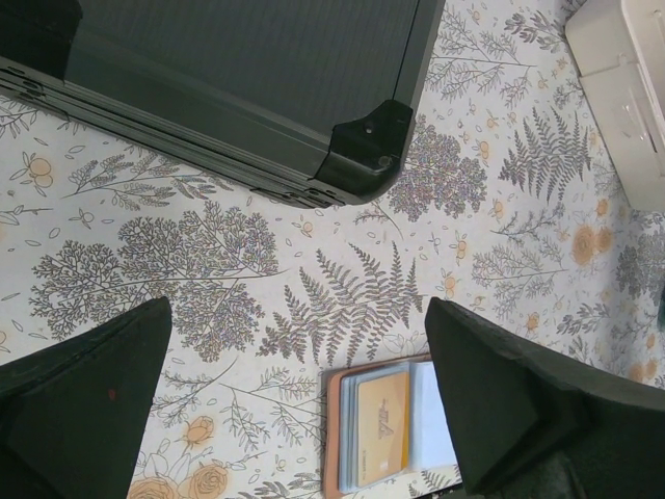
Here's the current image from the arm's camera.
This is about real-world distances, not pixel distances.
<question>Distance from point (232, 435) to point (239, 310)?</question>
<answer>0.089 meters</answer>
<question>Say the depth of point (118, 417).</question>
<answer>0.104 meters</answer>
<question>What's the distance to point (232, 435) from the camera position?</question>
<answer>0.309 meters</answer>
<question>Can you tell how far point (239, 310) is from the camera?</question>
<answer>0.308 meters</answer>
